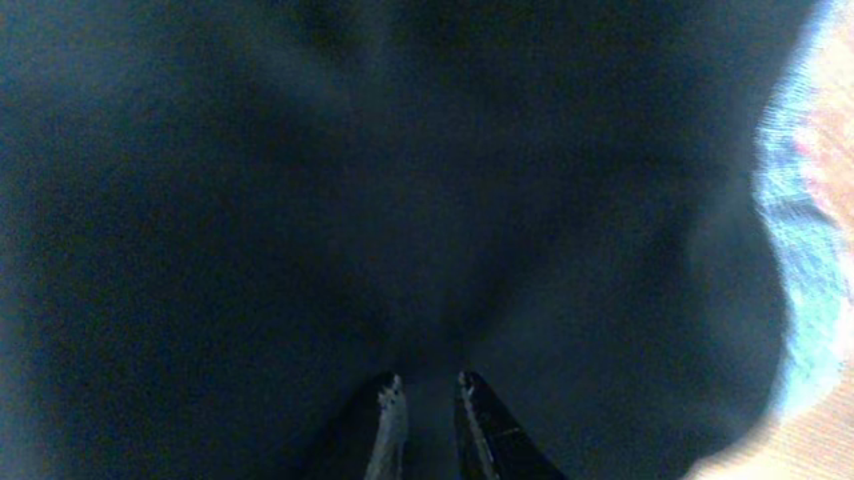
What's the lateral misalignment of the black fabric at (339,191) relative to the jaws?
0.9 inches left

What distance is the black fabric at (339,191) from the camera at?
About 4.7 inches

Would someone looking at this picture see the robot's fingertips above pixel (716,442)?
Yes

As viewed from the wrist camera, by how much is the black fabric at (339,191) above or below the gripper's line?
1.3 inches up

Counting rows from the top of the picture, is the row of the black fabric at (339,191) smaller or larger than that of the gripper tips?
Smaller

